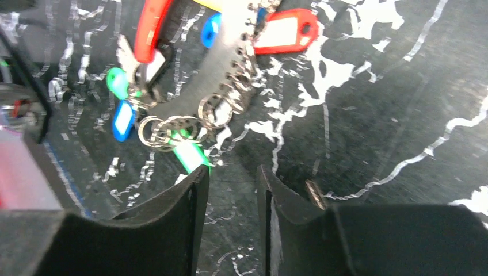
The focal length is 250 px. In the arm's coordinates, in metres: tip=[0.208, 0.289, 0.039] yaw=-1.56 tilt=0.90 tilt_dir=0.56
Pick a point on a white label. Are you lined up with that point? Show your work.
White label: at (278, 35)
Where the gripper would land if lowered straight down: (251, 162)
Error right in the image ≈ 0.023 m
Error up in the image ≈ 0.077 m
Image right, in the arm's axes = (cos(yaw), sin(yaw)) = (cos(-1.56), sin(-1.56)) = (0.011, -1.000)
Image up, in the arm's axes = (-sin(yaw), cos(yaw)) = (1.000, 0.011)
Move = error right · image right + error up · image up = 0.023 · (0.011, -1.000) + 0.077 · (1.000, 0.011) = (0.077, -0.022) m
Goal = tip + move = (0.208, 0.289) + (0.077, -0.022) = (0.285, 0.267) m
Distance to move = √(0.077² + (-0.022)²) = 0.080 m
Lined up (within 0.02 m)? 0.080 ≥ 0.02, so no
